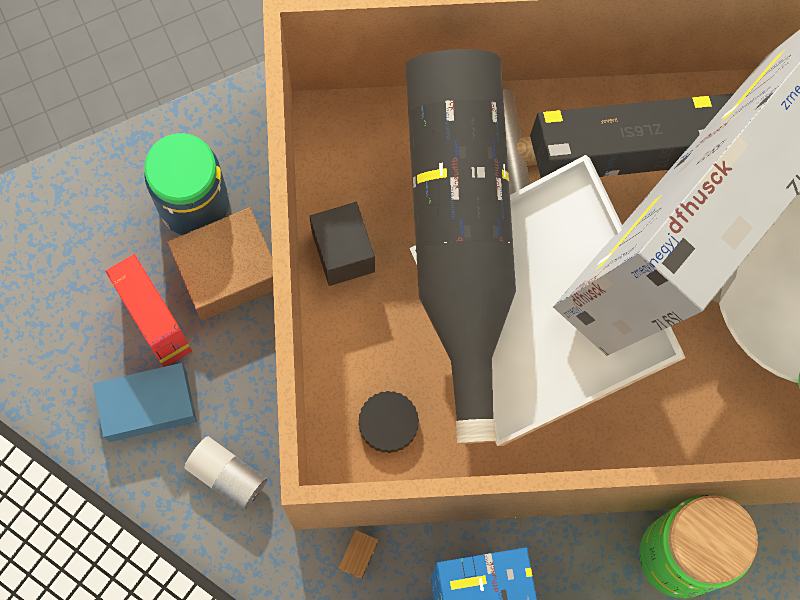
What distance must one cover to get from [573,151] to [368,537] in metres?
0.355

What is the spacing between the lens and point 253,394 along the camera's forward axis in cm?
135.6

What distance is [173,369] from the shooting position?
133.1 centimetres

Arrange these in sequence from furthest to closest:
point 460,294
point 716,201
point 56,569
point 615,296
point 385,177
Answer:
point 385,177
point 56,569
point 460,294
point 615,296
point 716,201

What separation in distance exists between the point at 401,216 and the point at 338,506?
30.7cm

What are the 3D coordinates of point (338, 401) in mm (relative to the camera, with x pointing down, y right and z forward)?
(86, -52, 1352)

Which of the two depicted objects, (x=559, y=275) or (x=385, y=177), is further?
(x=385, y=177)

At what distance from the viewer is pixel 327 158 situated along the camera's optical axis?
4.611 feet

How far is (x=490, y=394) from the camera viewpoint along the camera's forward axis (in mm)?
1230

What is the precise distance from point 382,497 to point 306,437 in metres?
0.193

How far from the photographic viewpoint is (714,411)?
53.29 inches

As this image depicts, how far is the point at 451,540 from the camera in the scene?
1.328 meters

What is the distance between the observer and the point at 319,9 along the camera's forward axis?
1.259 meters

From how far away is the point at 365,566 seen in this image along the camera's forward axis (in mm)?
1306

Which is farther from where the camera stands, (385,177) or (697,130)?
(385,177)

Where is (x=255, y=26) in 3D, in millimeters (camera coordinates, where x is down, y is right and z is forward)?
(-417, -220, 2440)

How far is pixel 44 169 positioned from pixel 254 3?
1103mm
